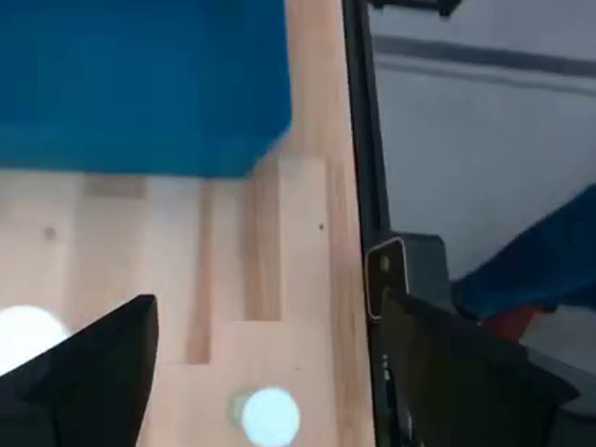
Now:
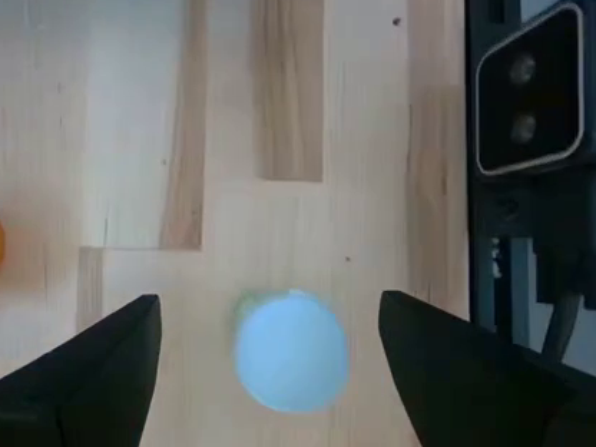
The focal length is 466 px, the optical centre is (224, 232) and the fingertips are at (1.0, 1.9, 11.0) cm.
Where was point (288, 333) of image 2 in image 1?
[268, 409]
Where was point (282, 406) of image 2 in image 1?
[269, 442]
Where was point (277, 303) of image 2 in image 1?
[257, 394]
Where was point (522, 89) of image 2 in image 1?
[385, 273]
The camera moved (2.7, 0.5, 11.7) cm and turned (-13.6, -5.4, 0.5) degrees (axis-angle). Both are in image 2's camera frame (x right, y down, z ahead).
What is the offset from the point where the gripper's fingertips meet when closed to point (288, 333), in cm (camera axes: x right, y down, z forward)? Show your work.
Same point in image 1: (268, 409)
Lens distortion: small
Without the rotation = (268, 409) rotated by (13.6, 5.4, -0.5) degrees = (310, 292)
Disparity in y = 292 - 333 = -41 px
Pixels from centre = 292 - 232 = 60 px
Depth = (focal length * move down - pixels from centre * move ahead) / disparity = (466 * 0.5 - 60 * 11.7) / (-41) = (233 - 702) / (-41) = -469 / (-41) = 11.4 cm
Right of the camera = (x - centre x) * depth / focal length = (288 - 224) * 11.4 / 466 = 1.6 cm
Down from the camera = (y - centre y) * depth / focal length = (333 - 232) * 11.4 / 466 = 2.5 cm
Offset = (right, down, depth) - fingertips = (1.6, 2.5, 11.4) - (1.0, 1.9, 11.0) = (0.6, 0.6, 0.4) cm
Would the fingertips close on that exact spot? yes
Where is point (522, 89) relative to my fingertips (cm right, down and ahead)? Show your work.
Same point in image 1: (385, 273)
Lens distortion: small
Without the rotation = (385, 273) rotated by (13.6, 5.4, -0.5) degrees = (438, 159)
Disparity in x = 438 - 522 = -84 px
Pixels from centre = 438 - 224 = 214 px
Depth = (focal length * move right - pixels from centre * move ahead) / disparity = (466 * 2.7 - 214 * 11.7) / (-84) = (1258.2 - 2503.8) / (-84) = -1245.6 / (-84) = 14.8 cm
Right of the camera = (x - centre x) * depth / focal length = (522 - 224) * 14.8 / 466 = 9.5 cm
Down from the camera = (y - centre y) * depth / focal length = (89 - 232) * 14.8 / 466 = -4.5 cm
Offset = (right, down, depth) - fingertips = (9.5, -4.5, 14.8) - (1.0, 1.9, 11.0) = (8.5, -6.4, 3.8) cm
Would the fingertips close on that exact spot? no
